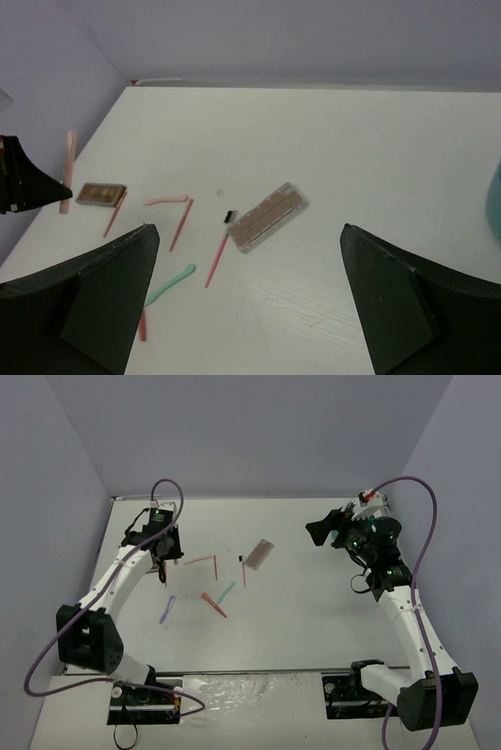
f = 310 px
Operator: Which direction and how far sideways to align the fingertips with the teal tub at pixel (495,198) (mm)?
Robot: It comes to 277 mm to the right.
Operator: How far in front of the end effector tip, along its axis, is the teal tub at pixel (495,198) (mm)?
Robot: About 134 mm along the axis.
